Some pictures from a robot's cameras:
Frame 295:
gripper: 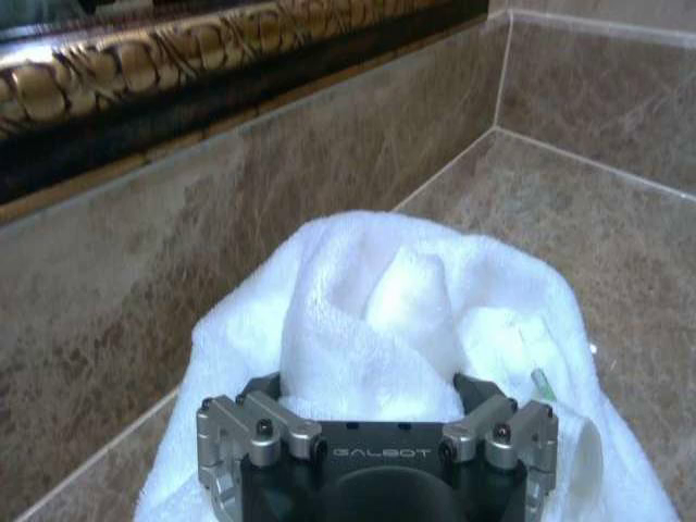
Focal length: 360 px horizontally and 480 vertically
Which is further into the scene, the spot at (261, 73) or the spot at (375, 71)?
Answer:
I think the spot at (375, 71).
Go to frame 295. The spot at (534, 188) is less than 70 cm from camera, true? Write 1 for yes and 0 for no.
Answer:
1
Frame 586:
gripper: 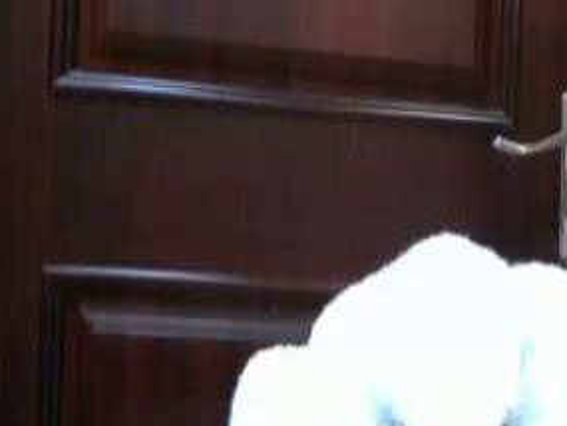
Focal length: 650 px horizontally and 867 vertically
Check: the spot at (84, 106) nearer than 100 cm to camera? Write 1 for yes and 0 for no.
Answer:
1
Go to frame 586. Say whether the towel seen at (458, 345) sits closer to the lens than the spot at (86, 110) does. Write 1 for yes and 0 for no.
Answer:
1
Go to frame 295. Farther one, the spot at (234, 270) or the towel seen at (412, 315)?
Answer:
My answer is the spot at (234, 270).
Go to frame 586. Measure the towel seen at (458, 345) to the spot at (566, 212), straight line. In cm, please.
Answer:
Close to 49.9 cm.
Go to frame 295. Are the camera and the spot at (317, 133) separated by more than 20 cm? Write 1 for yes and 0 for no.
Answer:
1
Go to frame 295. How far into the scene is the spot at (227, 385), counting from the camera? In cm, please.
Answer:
Close to 18.2 cm.
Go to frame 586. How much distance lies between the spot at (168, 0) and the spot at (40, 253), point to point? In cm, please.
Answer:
21.7 cm or so.
